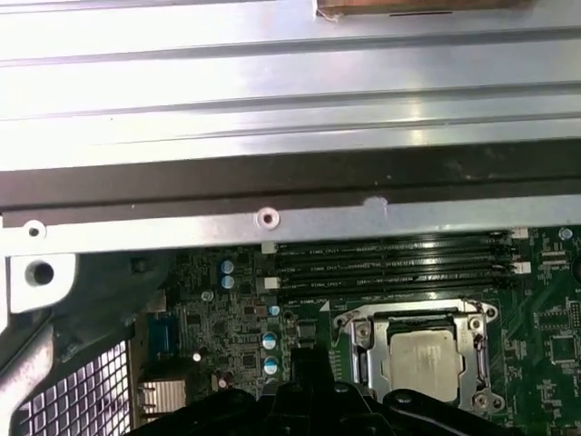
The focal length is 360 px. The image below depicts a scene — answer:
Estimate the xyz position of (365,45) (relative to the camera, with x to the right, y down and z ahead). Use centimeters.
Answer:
(5.4, -12.4, 25.3)

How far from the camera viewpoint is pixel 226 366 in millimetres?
221

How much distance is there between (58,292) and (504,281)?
0.753 ft

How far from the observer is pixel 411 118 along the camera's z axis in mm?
257

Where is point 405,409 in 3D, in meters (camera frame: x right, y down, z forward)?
(0.034, 0.054, 0.103)

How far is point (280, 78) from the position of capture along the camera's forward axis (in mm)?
253

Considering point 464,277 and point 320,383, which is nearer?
point 320,383

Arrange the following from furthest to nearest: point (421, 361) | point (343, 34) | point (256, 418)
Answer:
point (343, 34) → point (421, 361) → point (256, 418)

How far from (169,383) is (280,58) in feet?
0.717

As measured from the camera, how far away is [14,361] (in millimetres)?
90

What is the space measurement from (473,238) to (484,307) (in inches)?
1.71

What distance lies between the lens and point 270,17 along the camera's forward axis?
9.93 inches

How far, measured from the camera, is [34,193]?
75 millimetres

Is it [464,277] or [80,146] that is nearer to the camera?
[464,277]

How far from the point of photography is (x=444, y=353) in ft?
0.703

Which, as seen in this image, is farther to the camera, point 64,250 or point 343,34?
point 343,34

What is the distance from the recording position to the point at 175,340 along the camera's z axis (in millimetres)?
220

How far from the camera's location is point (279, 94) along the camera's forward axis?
0.834 feet

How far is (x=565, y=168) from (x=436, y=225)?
1.17 inches

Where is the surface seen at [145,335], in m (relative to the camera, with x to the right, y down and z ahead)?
(-0.081, 0.065, 0.204)

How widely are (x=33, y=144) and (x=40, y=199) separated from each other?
22.3 centimetres

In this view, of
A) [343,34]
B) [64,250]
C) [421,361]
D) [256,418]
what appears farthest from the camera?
[343,34]

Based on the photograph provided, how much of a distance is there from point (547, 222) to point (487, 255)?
16.2cm
